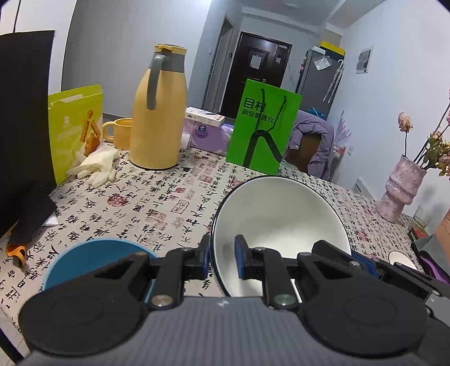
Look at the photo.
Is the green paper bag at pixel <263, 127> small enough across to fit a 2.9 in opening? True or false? False.
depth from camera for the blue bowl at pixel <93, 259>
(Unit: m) The blue bowl at pixel <93, 259> sits about 0.214 m away.
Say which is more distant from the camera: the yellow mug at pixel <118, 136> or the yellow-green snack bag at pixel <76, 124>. It's the yellow mug.
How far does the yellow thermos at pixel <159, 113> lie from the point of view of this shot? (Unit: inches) Maybe 18.1 in.
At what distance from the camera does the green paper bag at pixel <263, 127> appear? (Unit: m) Depth: 0.623 m.
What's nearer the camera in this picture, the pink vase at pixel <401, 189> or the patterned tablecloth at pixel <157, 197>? The patterned tablecloth is in front.
